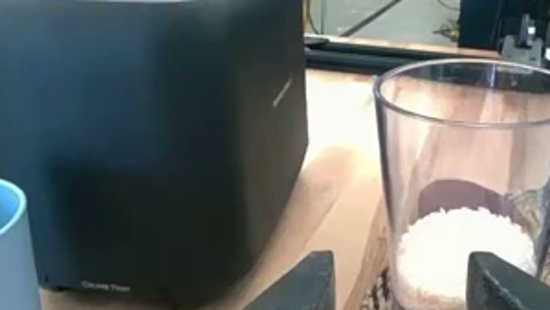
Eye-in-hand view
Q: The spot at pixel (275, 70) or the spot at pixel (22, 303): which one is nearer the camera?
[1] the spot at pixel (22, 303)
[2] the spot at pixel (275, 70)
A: [1]
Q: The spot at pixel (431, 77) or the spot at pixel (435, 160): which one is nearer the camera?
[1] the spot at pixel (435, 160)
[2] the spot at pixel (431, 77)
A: [1]
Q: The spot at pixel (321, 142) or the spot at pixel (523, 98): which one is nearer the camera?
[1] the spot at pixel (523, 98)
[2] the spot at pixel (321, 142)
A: [1]
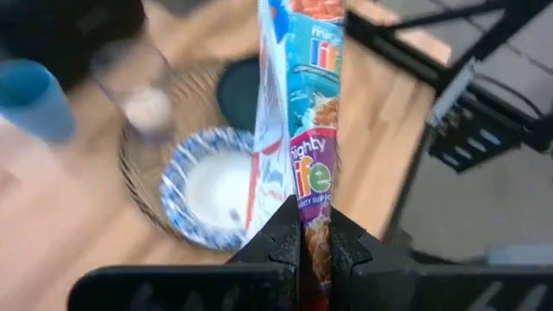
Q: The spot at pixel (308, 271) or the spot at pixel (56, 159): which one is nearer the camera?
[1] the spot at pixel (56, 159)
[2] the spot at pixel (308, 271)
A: [2]
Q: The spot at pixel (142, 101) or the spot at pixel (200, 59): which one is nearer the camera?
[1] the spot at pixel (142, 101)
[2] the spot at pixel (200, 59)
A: [1]
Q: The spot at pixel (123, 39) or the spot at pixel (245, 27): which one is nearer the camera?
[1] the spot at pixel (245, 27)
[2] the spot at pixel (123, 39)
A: [2]
